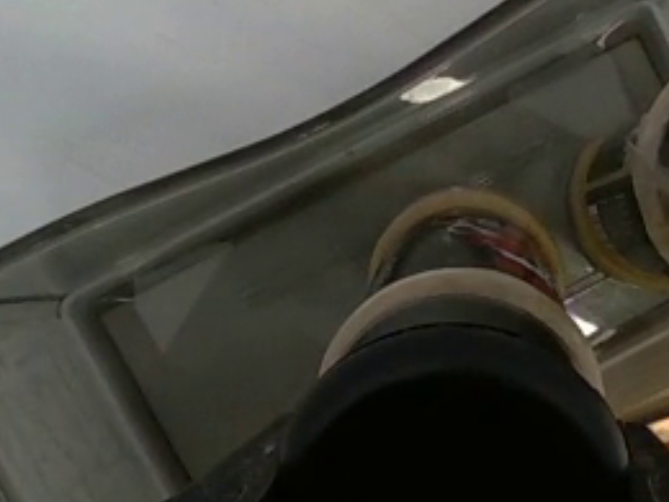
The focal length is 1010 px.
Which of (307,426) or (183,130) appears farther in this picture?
(183,130)

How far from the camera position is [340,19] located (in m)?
0.23

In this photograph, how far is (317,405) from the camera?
117 mm

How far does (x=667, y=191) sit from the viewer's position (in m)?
0.14

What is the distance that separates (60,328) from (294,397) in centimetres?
5.3

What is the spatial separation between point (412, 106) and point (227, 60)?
0.140ft

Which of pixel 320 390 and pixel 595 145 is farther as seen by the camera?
pixel 595 145

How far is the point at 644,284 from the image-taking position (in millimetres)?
220

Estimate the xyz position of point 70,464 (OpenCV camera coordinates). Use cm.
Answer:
(-4.8, 4.0, 19.4)

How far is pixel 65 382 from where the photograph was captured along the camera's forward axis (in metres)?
0.22

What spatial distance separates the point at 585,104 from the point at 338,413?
139mm

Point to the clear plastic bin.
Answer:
[34, 371]

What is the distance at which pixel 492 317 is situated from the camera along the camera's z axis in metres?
0.13

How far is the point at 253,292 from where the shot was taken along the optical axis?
0.773 ft

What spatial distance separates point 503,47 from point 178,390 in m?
0.11

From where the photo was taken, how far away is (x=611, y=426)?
0.12 metres

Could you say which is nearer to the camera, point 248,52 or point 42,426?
point 42,426

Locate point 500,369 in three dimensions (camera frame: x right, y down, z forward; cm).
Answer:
(1.9, 1.3, 11.3)
